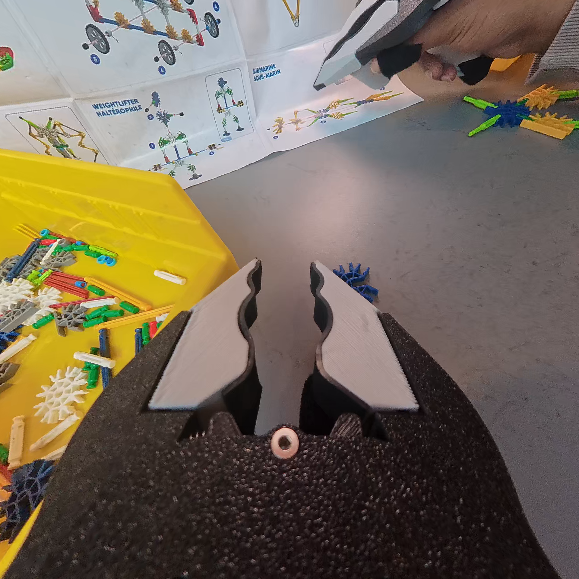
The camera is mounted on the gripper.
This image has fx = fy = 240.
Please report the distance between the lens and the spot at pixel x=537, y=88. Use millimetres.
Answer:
263
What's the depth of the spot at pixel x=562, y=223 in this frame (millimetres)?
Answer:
181
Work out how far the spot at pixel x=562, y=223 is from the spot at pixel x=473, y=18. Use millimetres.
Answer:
182
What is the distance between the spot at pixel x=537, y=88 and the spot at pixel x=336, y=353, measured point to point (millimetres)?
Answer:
394
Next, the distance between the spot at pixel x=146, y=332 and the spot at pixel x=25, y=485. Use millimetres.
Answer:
105
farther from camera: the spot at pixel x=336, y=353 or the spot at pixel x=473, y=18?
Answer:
spot at pixel x=473, y=18
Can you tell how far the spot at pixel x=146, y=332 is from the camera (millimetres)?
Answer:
191
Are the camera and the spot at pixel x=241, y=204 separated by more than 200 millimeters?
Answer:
yep
